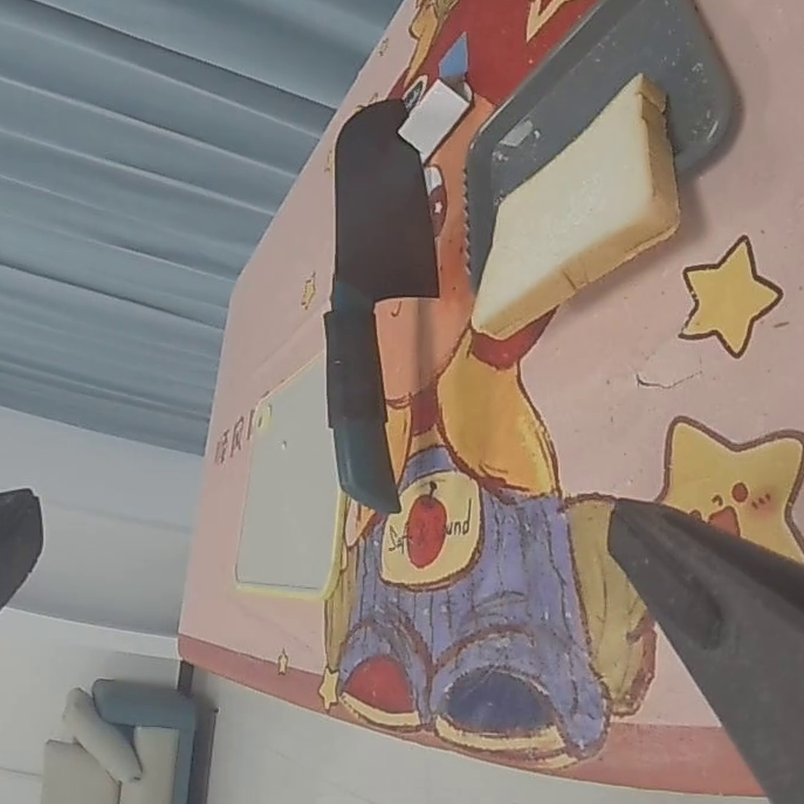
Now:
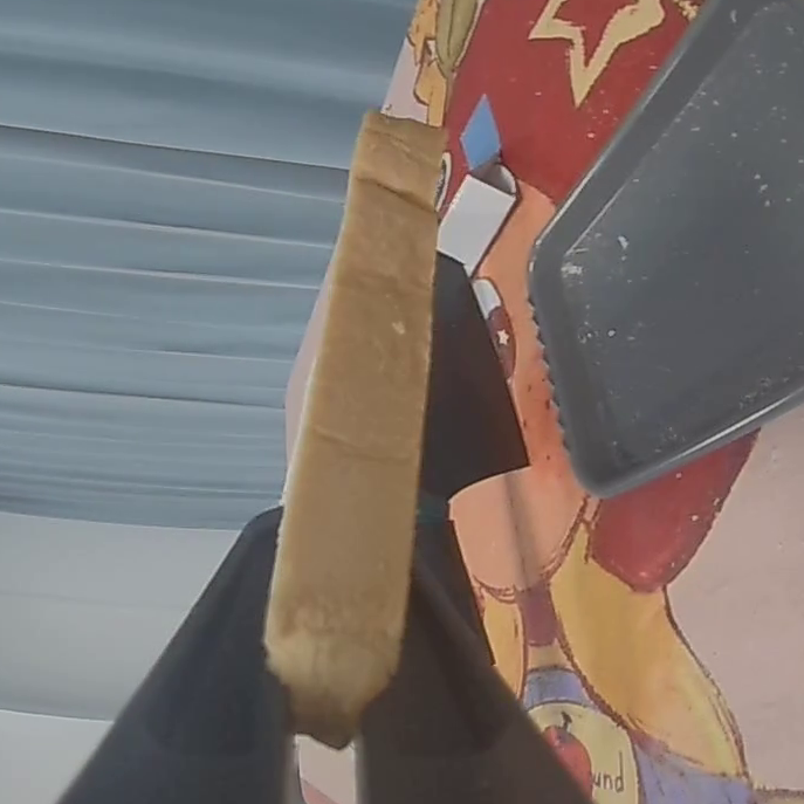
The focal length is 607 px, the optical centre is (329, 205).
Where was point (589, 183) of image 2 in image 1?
[519, 92]
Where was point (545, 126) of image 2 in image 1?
[502, 55]
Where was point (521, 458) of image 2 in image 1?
[433, 292]
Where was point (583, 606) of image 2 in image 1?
[459, 393]
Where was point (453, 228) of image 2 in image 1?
[418, 126]
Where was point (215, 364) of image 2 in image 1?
[162, 269]
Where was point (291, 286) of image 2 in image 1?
[249, 206]
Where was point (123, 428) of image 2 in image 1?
[59, 317]
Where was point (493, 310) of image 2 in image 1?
[435, 188]
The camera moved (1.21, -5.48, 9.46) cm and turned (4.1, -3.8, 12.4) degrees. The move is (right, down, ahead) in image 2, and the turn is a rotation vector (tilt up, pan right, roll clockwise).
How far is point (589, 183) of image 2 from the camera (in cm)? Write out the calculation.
Match in image 1: (519, 92)
Lens distortion: too large to triangulate
Estimated depth ≈ 21.9 cm
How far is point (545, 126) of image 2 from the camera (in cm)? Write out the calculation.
Match in image 1: (502, 55)
Lens distortion: too large to triangulate
Estimated depth ≈ 27.3 cm
